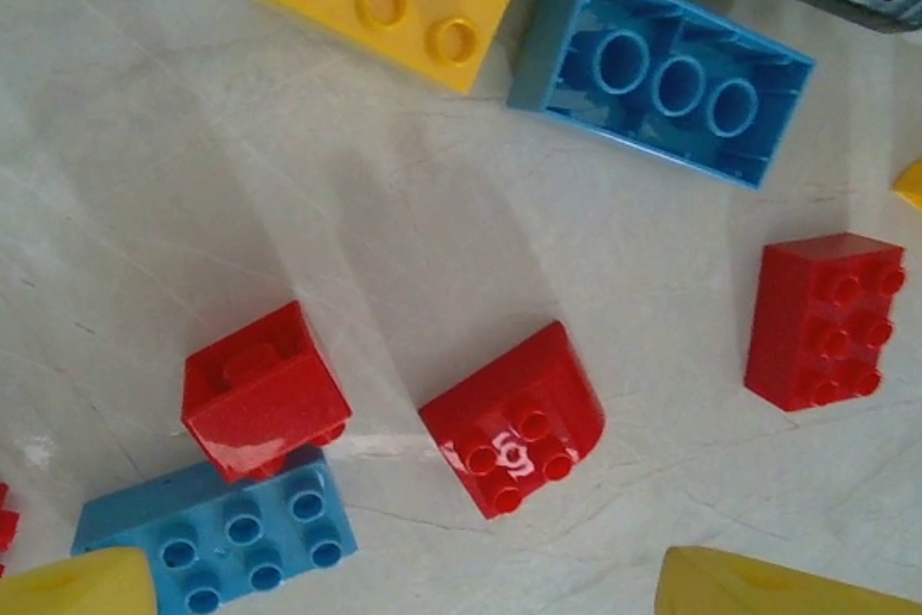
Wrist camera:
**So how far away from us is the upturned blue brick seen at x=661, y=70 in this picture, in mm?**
145 millimetres.

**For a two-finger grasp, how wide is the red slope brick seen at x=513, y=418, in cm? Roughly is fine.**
4 centimetres.

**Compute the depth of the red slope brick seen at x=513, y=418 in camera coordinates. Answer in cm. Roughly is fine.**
17 centimetres.

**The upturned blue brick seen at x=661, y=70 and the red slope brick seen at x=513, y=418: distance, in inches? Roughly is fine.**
3 inches.

